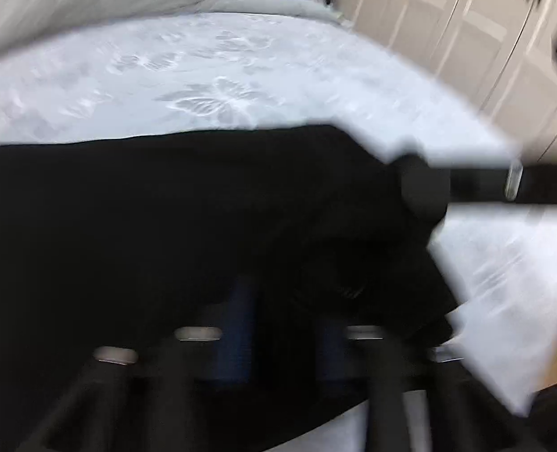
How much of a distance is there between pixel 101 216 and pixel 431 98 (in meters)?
0.694

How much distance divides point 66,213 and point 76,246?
0.093ft

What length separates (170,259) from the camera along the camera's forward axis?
5.64 inches

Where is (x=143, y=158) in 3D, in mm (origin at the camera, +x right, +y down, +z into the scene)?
(-99, -48, 181)

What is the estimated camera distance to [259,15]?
762 mm

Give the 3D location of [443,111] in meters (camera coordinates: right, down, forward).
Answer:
(0.366, -0.249, 0.500)

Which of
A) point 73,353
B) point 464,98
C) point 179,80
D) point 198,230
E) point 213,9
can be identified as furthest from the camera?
point 464,98

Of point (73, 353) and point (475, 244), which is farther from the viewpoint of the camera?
point (475, 244)

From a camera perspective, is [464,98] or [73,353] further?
[464,98]

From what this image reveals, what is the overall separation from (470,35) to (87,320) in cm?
165.5

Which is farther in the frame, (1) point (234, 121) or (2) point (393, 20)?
(2) point (393, 20)

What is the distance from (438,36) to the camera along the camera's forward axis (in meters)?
1.053

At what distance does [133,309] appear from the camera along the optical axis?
0.404ft

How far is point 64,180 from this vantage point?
0.153 meters

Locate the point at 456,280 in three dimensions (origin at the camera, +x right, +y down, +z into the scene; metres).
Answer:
(0.157, 0.050, 0.206)

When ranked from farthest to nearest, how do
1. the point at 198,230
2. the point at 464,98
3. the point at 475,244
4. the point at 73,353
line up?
1. the point at 464,98
2. the point at 475,244
3. the point at 198,230
4. the point at 73,353

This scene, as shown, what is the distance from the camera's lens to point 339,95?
0.386 m

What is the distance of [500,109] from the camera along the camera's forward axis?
3.010 feet

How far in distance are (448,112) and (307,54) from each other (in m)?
0.350

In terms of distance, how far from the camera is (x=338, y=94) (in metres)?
0.387

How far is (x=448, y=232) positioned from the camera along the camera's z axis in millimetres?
243

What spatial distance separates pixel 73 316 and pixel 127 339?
0.035 metres

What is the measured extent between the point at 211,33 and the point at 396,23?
139.6cm
